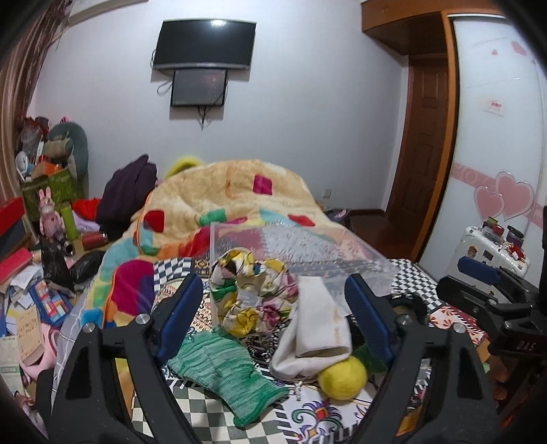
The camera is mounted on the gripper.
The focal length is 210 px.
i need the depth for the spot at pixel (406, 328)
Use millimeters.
62 mm

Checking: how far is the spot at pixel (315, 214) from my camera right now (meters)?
0.847 m

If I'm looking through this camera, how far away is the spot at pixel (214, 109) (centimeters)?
138.6 cm

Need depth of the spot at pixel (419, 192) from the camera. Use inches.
69.4 in

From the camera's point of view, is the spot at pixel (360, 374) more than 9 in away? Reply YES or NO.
NO

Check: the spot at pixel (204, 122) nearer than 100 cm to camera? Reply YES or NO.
NO

